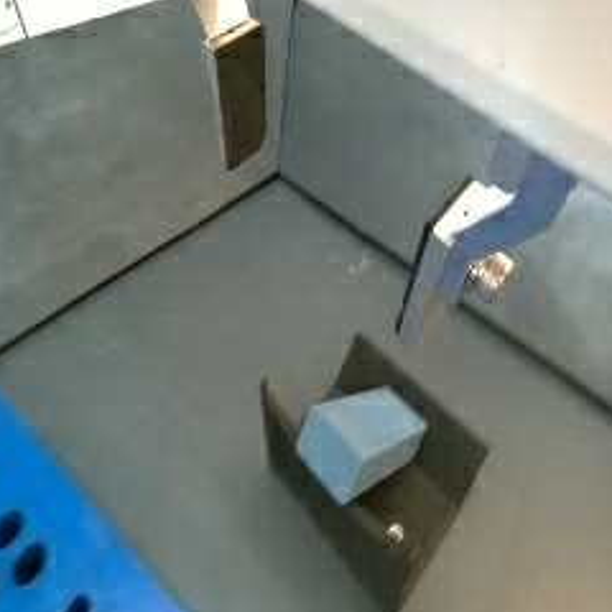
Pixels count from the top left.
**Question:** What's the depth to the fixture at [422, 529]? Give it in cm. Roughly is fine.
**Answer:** Around 28 centimetres.

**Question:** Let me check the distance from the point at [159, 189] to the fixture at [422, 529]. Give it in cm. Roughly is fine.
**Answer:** Around 39 centimetres.

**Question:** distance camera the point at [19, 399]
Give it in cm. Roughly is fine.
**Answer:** Around 35 centimetres.

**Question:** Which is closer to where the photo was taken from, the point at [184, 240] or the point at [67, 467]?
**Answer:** The point at [67, 467].

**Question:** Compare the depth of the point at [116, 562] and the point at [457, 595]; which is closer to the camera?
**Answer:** The point at [116, 562].

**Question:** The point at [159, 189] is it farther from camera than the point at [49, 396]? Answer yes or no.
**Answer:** Yes.

